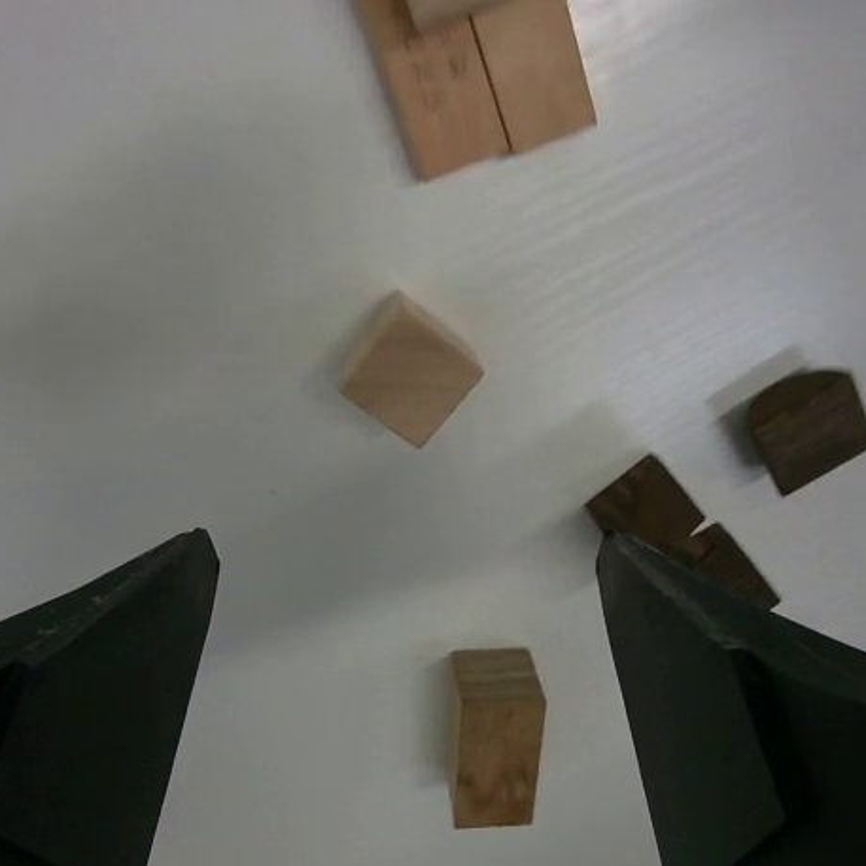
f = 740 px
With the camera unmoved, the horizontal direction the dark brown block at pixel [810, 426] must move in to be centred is left.
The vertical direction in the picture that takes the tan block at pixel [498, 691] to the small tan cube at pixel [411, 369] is up.
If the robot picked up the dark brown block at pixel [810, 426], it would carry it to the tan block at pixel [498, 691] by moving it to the left in the frame.
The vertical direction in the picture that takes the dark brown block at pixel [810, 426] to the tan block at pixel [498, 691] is down.
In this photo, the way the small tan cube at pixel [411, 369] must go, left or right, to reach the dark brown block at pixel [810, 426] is right.
